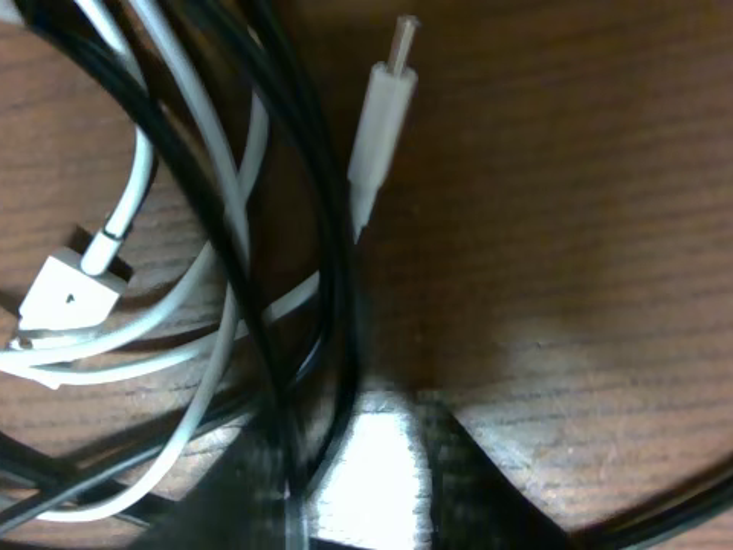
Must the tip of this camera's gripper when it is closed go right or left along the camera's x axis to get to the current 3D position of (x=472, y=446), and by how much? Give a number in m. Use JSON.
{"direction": "right", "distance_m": 0.022}

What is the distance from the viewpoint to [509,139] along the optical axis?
0.084 m

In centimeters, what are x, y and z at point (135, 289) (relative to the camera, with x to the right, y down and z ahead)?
(-4.5, 0.3, 9.4)

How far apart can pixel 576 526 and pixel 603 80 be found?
0.089 meters

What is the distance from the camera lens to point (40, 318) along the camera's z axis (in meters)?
0.093

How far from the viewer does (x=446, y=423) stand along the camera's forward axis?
87 mm

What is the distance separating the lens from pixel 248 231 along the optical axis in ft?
0.280

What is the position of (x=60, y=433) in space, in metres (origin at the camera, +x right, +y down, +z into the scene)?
(-0.066, 0.034, 0.104)

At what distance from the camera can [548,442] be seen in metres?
0.101

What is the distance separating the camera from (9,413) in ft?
0.336

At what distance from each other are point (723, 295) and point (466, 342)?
0.046 metres

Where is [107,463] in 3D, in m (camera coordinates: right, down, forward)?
(-0.055, 0.040, 0.103)

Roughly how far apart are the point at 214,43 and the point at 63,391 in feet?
0.252

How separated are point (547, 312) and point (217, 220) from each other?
6.2 centimetres

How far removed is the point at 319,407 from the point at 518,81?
0.069 meters

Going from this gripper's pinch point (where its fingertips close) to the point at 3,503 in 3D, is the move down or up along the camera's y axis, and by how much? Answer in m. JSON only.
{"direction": "down", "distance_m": 0.018}

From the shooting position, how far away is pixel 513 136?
84 mm

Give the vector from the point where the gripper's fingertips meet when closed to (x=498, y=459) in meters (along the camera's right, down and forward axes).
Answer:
(0.032, 0.003, 0.008)

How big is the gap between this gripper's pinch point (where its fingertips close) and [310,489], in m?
0.015

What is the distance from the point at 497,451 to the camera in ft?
0.335

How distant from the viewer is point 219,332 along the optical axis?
91 mm

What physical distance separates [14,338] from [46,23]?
0.061m
